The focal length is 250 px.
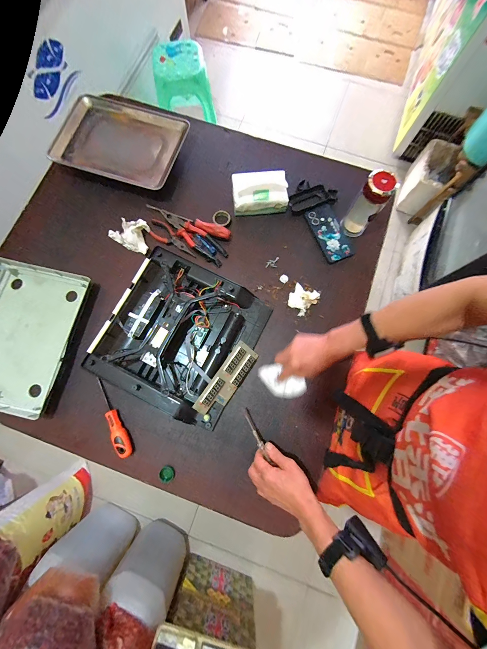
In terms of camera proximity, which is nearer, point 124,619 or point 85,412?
point 85,412

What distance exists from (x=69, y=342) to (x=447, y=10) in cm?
293.1

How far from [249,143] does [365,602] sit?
103.2cm

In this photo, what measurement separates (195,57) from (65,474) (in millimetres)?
2117

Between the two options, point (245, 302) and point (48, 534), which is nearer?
point (245, 302)

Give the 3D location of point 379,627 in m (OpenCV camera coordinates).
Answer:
(0.172, 0.383, 0.318)

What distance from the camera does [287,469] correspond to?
1.583ft

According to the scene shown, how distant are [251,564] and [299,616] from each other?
0.287 metres

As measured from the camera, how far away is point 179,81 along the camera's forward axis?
122.8 centimetres

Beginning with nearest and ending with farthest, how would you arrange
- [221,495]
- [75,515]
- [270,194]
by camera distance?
[221,495]
[270,194]
[75,515]

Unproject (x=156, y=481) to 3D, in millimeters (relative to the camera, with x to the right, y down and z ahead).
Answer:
(-190, 344, 549)

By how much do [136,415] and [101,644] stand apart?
0.681 m

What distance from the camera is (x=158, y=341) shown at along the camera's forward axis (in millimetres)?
548

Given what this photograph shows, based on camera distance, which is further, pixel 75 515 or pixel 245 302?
pixel 75 515

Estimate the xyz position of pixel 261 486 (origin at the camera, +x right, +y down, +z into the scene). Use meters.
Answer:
(0.037, 0.321, 0.496)

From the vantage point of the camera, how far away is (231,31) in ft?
5.955

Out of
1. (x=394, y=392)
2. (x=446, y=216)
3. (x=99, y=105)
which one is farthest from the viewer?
(x=446, y=216)

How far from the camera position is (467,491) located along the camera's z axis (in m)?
0.235

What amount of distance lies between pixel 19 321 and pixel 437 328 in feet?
2.993

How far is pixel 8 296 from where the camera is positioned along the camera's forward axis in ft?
2.128

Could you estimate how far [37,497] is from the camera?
98.6 centimetres

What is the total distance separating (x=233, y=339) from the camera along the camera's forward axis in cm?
58.0

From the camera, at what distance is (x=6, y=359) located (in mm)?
619
